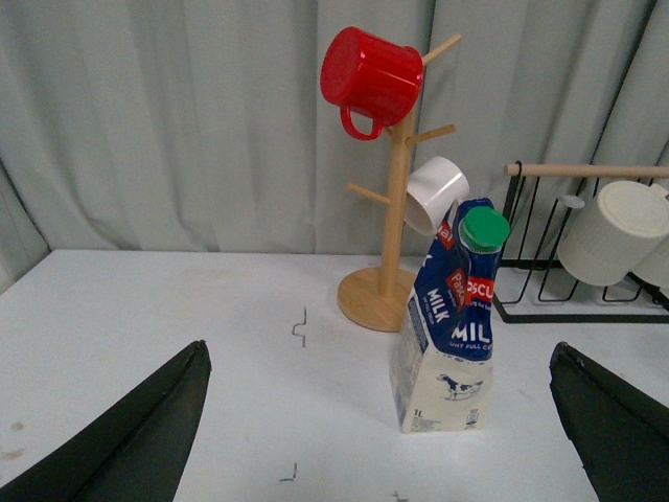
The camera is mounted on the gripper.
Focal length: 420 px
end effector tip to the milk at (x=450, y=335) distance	9 inches
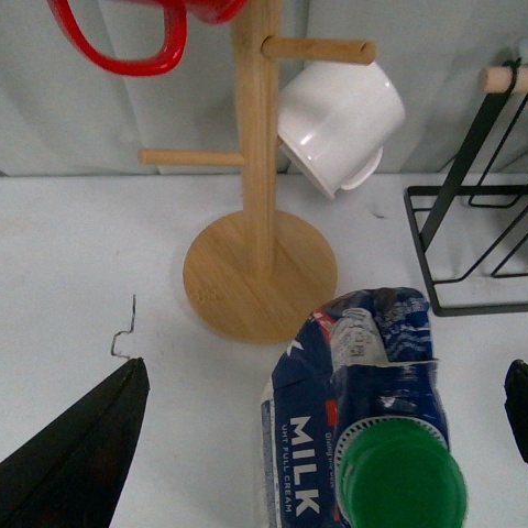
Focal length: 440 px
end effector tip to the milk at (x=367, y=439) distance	1 inch
